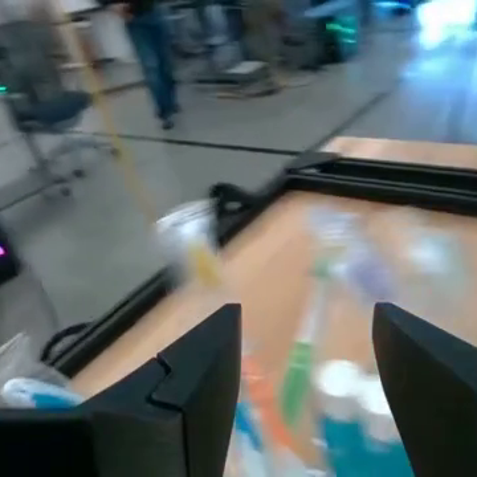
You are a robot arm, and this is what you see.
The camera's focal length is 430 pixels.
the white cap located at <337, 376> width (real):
2 centimetres
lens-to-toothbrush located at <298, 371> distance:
22 centimetres
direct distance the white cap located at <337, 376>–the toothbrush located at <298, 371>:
2 centimetres
